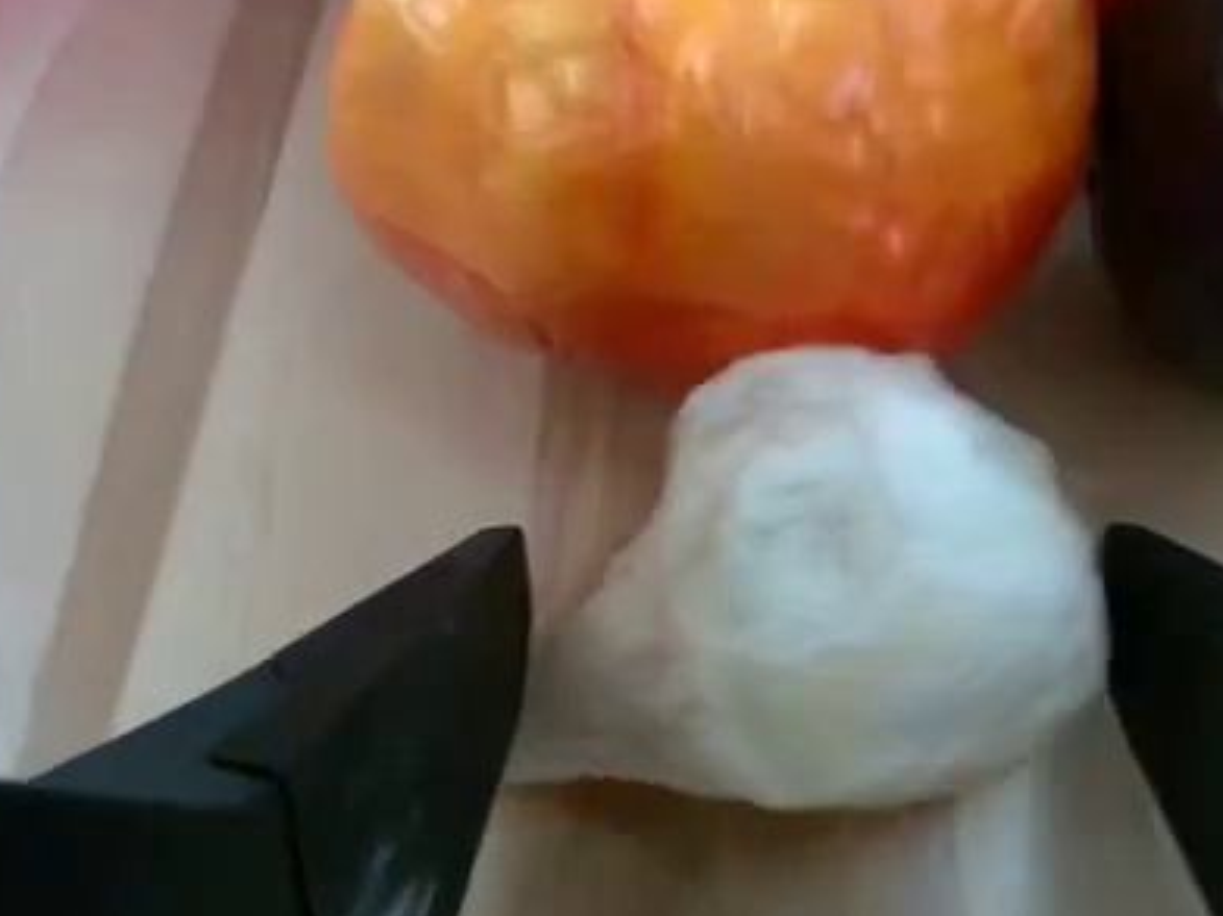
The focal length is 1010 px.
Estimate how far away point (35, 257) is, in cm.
14.6
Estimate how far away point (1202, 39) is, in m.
0.090
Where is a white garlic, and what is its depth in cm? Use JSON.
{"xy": [842, 586], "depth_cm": 7.8}
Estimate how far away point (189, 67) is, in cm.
16.8
